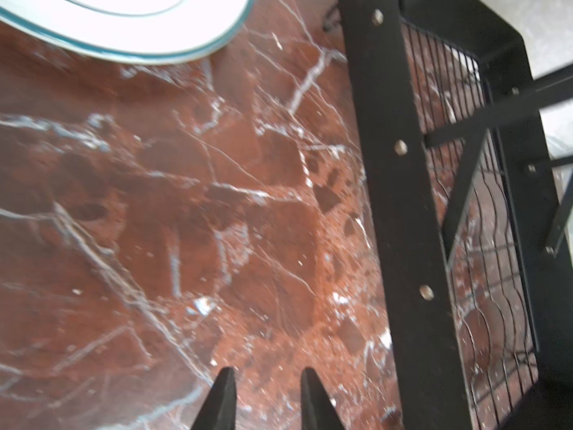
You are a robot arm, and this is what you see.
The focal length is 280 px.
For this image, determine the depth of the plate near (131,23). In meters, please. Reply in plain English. Maybe 0.163 m.
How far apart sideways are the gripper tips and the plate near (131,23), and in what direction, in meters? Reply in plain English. I'd say 0.084 m left.
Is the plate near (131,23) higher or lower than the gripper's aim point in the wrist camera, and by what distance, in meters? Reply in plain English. Just 0.116 m up.
